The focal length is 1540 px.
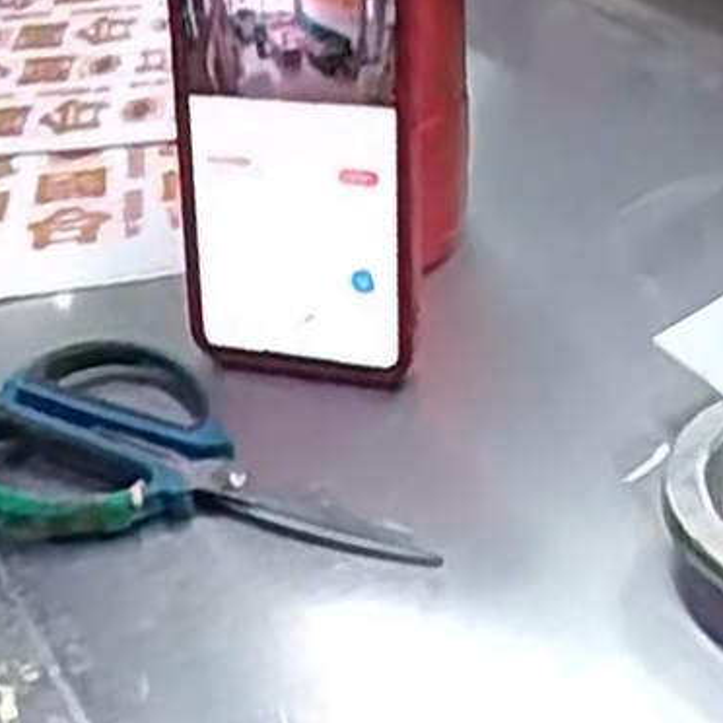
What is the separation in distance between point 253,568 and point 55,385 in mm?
120

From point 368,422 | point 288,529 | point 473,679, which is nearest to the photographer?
point 473,679

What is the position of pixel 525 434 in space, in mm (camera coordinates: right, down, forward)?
(53, 23, 497)

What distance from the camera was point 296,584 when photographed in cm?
45.1

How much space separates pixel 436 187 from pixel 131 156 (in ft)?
0.633

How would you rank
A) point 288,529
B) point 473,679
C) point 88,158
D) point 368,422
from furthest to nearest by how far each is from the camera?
1. point 88,158
2. point 368,422
3. point 288,529
4. point 473,679

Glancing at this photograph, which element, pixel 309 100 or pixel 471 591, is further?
pixel 309 100

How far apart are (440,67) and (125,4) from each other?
355mm

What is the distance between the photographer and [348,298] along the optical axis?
51.8cm

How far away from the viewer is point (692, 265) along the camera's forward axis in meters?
0.573

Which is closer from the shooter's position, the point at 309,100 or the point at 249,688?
the point at 249,688

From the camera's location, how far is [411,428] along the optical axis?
1.681 feet

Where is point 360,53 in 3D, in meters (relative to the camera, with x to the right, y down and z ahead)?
(0.000, -0.097, 0.485)

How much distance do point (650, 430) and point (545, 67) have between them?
1.010 ft

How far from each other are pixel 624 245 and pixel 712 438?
151 millimetres

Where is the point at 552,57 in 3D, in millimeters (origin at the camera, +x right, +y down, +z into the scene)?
(94, -149, 760)

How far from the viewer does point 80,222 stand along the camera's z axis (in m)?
0.644

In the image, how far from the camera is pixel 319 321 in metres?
0.526

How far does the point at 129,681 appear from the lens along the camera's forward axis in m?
0.432

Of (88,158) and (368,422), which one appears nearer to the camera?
(368,422)

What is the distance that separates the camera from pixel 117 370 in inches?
21.41

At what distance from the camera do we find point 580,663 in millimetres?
421

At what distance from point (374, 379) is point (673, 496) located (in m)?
0.125
